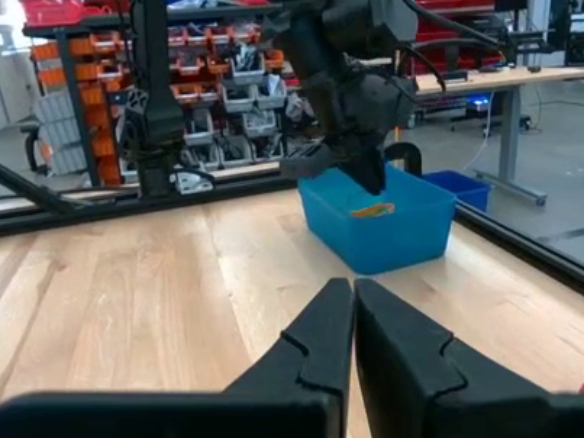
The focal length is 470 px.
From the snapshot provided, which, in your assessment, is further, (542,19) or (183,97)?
(542,19)

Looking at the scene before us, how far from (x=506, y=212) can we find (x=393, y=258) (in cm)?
251.8

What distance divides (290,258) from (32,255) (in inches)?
13.33

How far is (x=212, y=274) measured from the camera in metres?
0.51

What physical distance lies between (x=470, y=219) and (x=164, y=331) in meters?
0.38

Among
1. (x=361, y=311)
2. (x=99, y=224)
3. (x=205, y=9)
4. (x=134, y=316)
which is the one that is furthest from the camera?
(x=205, y=9)

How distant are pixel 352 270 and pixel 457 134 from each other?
408.1 centimetres

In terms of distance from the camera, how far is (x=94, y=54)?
2.51 meters

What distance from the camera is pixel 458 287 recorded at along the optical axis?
0.44 meters

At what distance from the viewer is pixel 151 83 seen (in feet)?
2.15

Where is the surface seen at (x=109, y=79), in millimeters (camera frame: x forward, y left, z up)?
(2516, 979, 749)

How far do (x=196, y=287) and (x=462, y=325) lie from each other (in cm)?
26.3

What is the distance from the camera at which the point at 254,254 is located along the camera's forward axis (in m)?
0.56

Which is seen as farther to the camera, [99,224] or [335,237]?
[99,224]

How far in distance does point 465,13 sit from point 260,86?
2367 millimetres

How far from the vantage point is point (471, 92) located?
2.48 m

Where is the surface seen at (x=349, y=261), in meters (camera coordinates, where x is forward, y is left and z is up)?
(0.495, -0.061, -0.045)

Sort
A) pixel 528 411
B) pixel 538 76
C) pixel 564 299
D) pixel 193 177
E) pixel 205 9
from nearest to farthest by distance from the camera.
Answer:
pixel 528 411, pixel 564 299, pixel 193 177, pixel 205 9, pixel 538 76

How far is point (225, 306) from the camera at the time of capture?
0.45m

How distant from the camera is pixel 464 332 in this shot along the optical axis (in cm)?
37.7

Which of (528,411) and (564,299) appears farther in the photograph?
(564,299)

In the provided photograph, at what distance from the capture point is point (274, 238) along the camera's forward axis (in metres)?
0.59

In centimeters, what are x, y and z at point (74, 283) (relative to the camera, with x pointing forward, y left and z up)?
(52.4, 24.2, -7.2)
